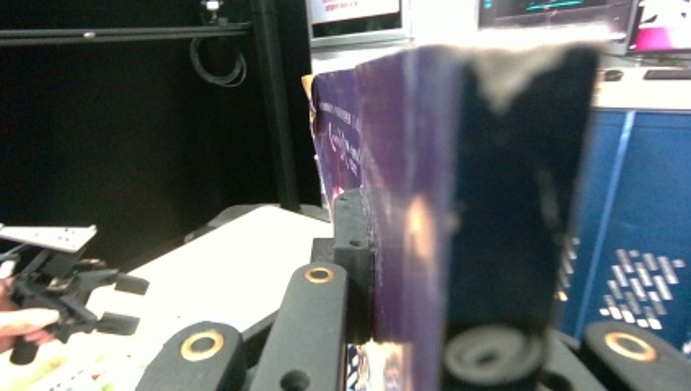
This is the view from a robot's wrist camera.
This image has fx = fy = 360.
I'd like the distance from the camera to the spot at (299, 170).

It's roughly 6.2 feet from the lens.

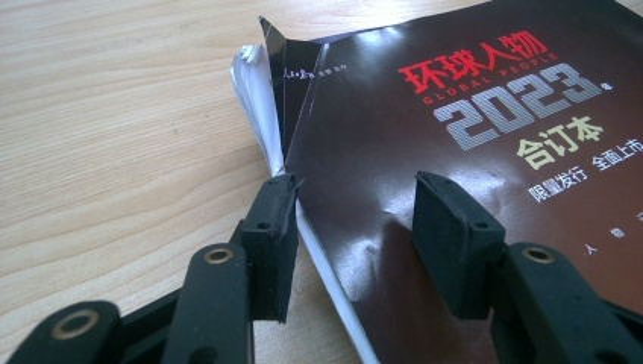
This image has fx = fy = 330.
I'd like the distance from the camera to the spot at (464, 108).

It's roughly 0.4 feet from the lens.

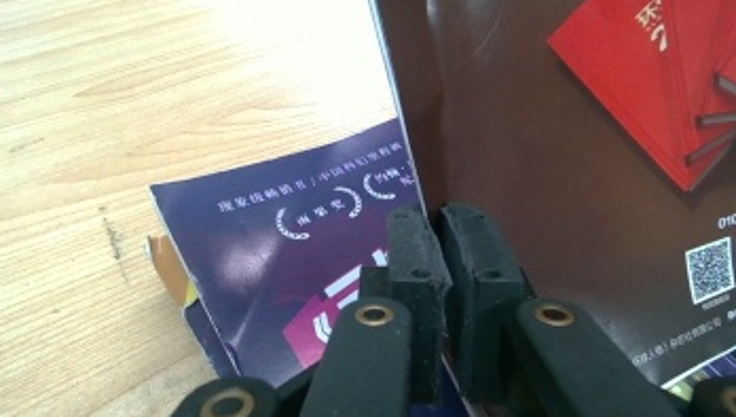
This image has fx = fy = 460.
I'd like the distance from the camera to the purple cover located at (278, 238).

It's roughly 0.5 feet from the lens.

